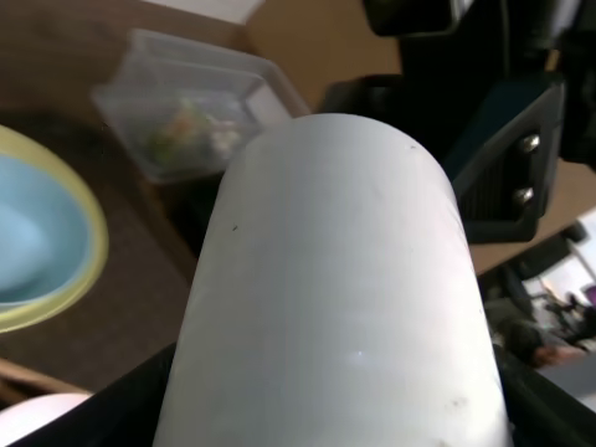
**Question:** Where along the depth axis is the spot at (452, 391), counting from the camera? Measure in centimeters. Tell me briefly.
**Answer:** The spot at (452, 391) sits 6.0 cm from the camera.

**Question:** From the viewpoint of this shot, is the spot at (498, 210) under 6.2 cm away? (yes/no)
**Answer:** No

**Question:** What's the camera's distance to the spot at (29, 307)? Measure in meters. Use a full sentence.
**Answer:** The camera sees the spot at (29, 307) at a depth of 0.300 m.

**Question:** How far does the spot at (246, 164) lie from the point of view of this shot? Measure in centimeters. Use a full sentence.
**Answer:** The camera is separated from the spot at (246, 164) by 9.5 cm.

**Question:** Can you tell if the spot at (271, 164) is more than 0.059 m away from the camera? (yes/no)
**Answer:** Yes

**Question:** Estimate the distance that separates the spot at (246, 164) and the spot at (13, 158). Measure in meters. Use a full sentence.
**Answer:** The vector from the spot at (246, 164) to the spot at (13, 158) has a length of 0.327 m.

